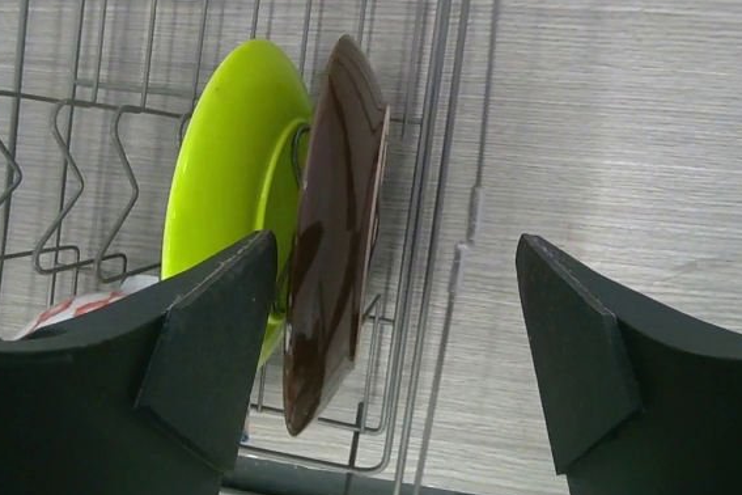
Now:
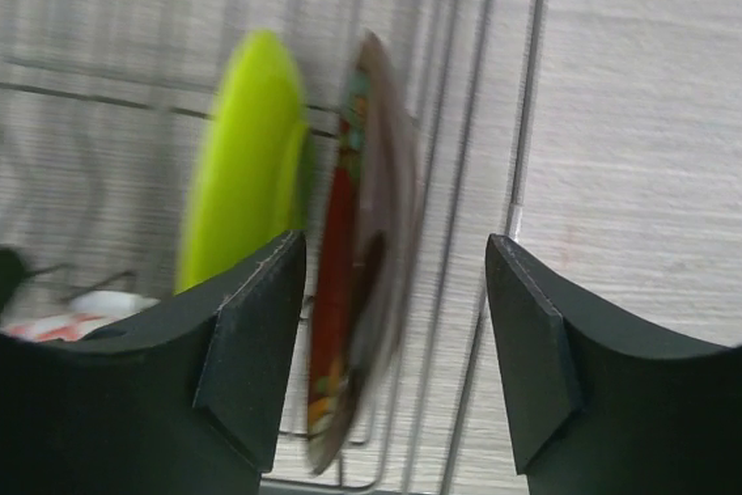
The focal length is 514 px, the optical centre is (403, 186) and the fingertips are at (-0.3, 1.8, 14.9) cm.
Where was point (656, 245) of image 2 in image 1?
[663, 243]
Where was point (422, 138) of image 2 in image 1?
[410, 138]
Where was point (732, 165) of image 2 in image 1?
out of view
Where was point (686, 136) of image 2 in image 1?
[693, 129]
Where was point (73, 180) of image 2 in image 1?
[119, 182]
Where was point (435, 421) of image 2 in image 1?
[435, 414]
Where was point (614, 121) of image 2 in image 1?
[613, 115]
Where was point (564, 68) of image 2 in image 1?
[559, 66]
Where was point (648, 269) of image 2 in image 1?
[655, 267]
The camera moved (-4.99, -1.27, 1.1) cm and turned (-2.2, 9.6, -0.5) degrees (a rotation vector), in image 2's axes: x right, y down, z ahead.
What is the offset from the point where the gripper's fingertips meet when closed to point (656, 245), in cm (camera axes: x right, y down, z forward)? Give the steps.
Match in image 1: (663, 243)
Lens distortion: small
Corrected for the turn = (663, 243) rotated by (2.2, -9.6, 0.5) degrees = (561, 222)
Parallax in x = 561 - 656 = -95 px
Pixels from centre = 561 - 403 = 158 px
Depth = (focal length * move right - pixels from centre * move ahead) / parallax = (514 * (-4.99) - 158 * 1.1) / (-95) = (-2564.86 - 173.8) / (-95) = -2738.66 / (-95) = 28.8 cm
Right of the camera = (x - centre x) * depth / focal length = (656 - 403) * 28.8 / 514 = 14.2 cm
Down from the camera = (y - centre y) * depth / focal length = (245 - 186) * 28.8 / 514 = 3.3 cm
From the fingertips = (right, down, depth) - fingertips = (14.2, 3.3, 28.8) - (-0.3, 1.8, 14.9) = (14.5, 1.5, 13.9) cm
Would the fingertips close on that exact spot? no
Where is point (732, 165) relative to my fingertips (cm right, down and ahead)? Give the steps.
Match in image 1: out of view, so can't triangulate
Depth: about 29.0 cm
Right of the camera: about 18.8 cm
Down from the camera: about -1.2 cm
From the fingertips = (right, down, depth) - fingertips = (18.8, -1.2, 29.0) - (-0.3, 1.8, 14.9) = (19.1, -3.0, 14.1) cm
Would the fingertips close on that exact spot? no
